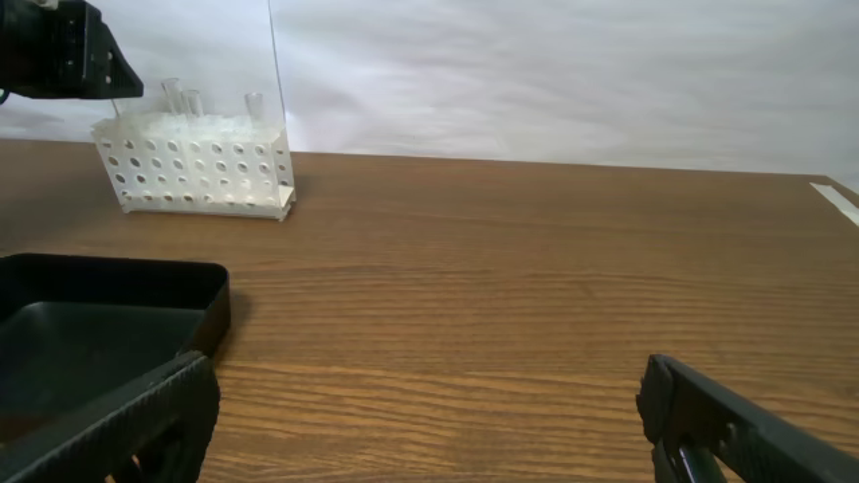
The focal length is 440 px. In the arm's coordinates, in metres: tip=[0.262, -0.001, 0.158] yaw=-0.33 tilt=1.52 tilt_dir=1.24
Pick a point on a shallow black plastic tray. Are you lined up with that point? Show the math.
Shallow black plastic tray: at (102, 315)
Where the gripper would land, going straight down: below the picture
Error right in the picture ≈ -0.254 m
Error up in the picture ≈ 0.187 m
Picture right, in the arm's axes = (cos(yaw), sin(yaw)) = (cos(-0.33), sin(-0.33)) = (0.946, -0.324)
Picture up, in the arm's axes = (-sin(yaw), cos(yaw)) = (0.324, 0.946)
Move = error right × picture right + error up × picture up = -0.254 × (0.946, -0.324) + 0.187 × (0.324, 0.946) = (-0.180, 0.259) m
New position = tip + move = (0.262, -0.001) + (-0.180, 0.259) = (0.082, 0.258) m
Length of the move = √((-0.180)² + 0.259²) = 0.315 m
Lined up (within 0.02 m)? 0.315 ≥ 0.02, so no
